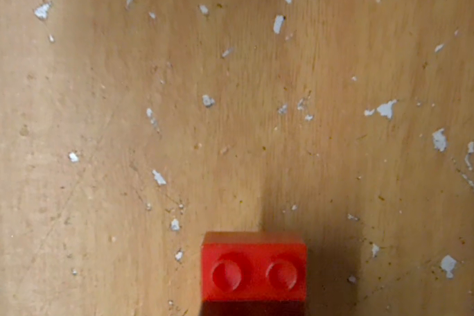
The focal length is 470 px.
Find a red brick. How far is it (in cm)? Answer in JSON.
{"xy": [255, 269], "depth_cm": 13.4}
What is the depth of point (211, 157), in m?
0.190
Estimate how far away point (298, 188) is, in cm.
19.3
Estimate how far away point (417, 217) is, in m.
0.195
